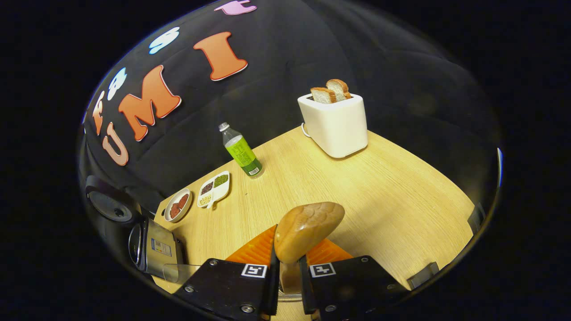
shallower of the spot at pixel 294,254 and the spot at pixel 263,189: The spot at pixel 294,254
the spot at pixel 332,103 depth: 27.2 centimeters
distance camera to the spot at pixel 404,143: 55.0 centimeters
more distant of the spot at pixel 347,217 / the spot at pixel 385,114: The spot at pixel 385,114
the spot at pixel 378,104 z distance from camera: 54.9 centimeters
